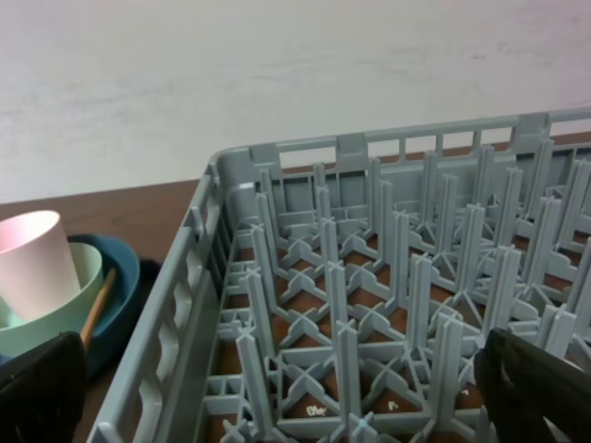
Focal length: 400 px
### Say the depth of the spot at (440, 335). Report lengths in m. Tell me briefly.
The distance between the lens and the spot at (440, 335) is 0.216 m.

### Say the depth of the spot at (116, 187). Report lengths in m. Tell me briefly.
The distance between the lens and the spot at (116, 187) is 0.614 m.

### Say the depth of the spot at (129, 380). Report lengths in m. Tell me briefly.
The distance between the lens and the spot at (129, 380) is 0.182 m.

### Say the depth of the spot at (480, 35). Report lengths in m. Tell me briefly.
The distance between the lens and the spot at (480, 35) is 0.524 m.

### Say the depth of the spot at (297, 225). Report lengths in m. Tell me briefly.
The distance between the lens and the spot at (297, 225) is 0.442 m.

